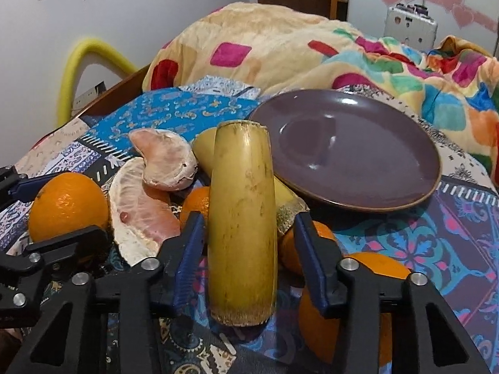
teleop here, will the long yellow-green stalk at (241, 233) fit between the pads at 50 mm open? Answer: Yes.
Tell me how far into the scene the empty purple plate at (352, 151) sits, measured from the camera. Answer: Approx. 216 mm.
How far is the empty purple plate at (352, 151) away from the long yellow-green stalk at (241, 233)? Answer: Approx. 157 mm.
